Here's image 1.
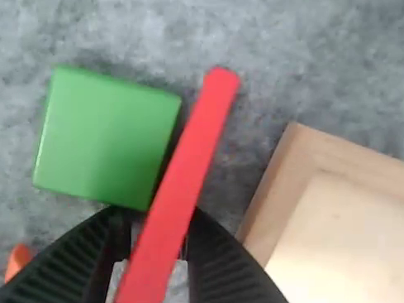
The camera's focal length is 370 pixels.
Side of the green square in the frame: left.
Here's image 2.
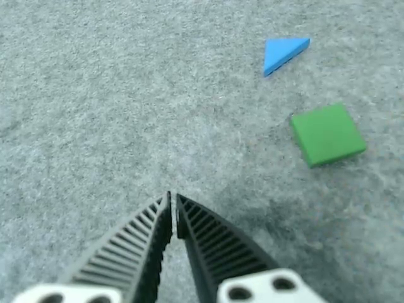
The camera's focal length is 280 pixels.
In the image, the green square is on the right.
